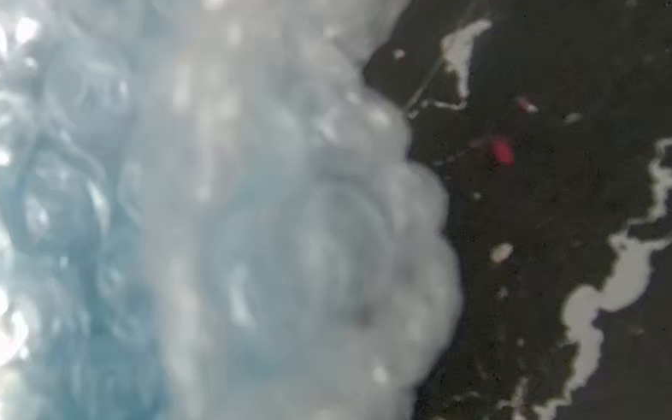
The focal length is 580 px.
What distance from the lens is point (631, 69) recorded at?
101 mm

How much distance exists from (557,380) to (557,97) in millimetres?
44

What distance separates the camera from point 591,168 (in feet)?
0.342

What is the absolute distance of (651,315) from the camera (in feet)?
0.357

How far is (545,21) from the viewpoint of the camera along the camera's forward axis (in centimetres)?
10.0

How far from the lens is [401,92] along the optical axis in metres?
0.100

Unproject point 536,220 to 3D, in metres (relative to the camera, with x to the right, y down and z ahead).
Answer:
(0.031, 0.001, 0.107)

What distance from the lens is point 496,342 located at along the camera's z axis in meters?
0.112

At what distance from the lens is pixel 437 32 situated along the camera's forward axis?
0.330 feet

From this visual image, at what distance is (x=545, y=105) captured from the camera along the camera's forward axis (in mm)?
103

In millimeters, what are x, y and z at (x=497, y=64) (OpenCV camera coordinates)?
(25, -22, 102)

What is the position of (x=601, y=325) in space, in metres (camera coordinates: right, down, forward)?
(0.040, 0.016, 0.110)

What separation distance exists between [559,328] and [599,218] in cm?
1.8

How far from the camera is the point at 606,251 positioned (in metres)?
0.107
